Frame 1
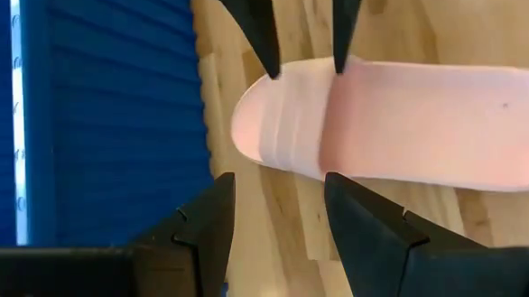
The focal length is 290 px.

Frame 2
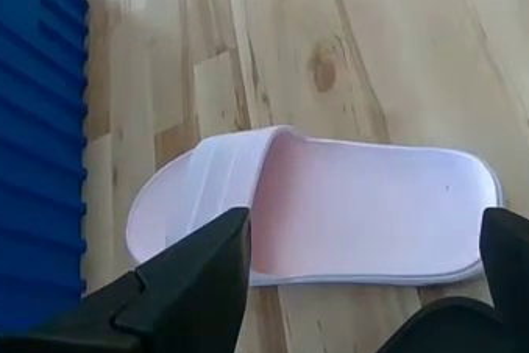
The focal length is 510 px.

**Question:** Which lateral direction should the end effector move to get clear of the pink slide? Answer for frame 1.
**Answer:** Left

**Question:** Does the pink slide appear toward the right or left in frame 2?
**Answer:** Right

